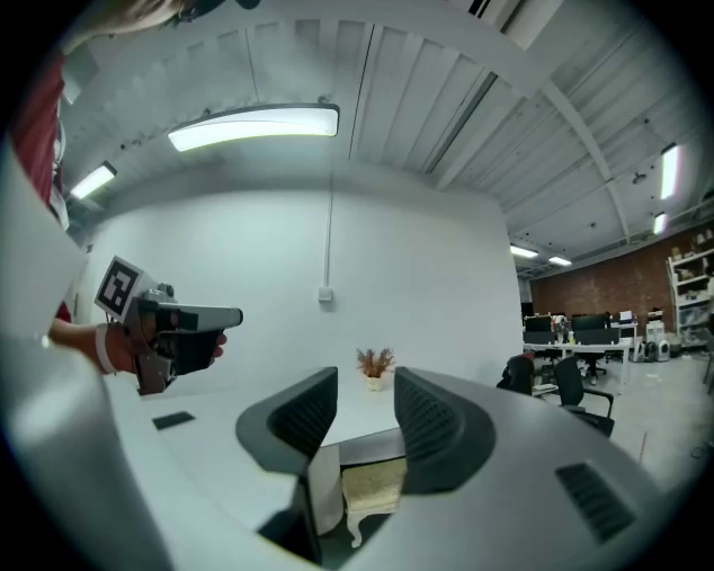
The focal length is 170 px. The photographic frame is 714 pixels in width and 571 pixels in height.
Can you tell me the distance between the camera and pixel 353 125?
41.58 inches

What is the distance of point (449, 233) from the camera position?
1.406 meters

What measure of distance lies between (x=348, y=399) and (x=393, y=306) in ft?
2.199

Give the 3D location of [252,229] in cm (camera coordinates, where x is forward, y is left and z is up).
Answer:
(115.1, 79.7, 42.7)

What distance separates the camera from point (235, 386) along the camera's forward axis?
0.919 m

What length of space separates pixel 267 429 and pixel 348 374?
1.153 m

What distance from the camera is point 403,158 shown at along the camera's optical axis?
1.362 metres

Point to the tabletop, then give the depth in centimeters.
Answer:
(363, 415), 64.6 centimeters

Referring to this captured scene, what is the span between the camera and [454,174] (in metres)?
1.239

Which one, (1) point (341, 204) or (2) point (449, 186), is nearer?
(1) point (341, 204)

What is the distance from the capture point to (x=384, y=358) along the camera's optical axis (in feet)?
3.094

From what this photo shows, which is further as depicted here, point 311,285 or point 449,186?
point 449,186

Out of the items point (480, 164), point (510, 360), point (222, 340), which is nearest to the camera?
point (222, 340)

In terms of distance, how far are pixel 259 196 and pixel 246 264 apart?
1.946 ft

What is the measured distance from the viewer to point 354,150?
1.301 meters

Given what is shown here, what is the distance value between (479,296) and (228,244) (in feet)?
6.999

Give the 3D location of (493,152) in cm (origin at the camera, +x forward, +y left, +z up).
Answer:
(109.5, -130.9, 128.2)

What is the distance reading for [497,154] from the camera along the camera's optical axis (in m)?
1.105
